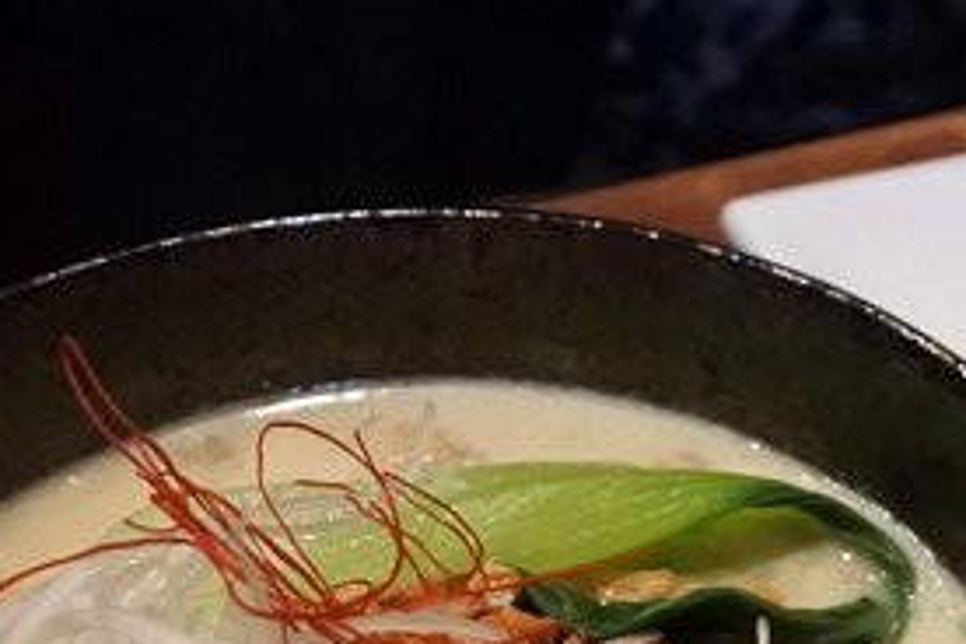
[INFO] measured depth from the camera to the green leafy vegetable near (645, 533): 40.7cm
